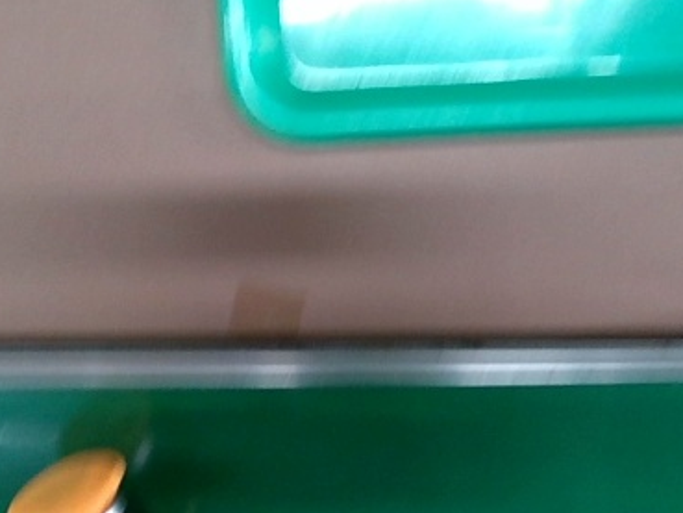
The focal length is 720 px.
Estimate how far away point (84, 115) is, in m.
0.29
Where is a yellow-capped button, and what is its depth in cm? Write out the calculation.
Location: (78, 489)
Edges: (11, 503), (116, 493)
Apparent span = √((116 - 11)² + (503 - 493)²) = 105 px
True span ≈ 3.7 cm
Depth = focal length · true span / apparent span = 720 · 3.7 / 105 = 25.4 cm
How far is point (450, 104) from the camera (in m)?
0.27
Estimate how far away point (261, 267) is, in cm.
30.0
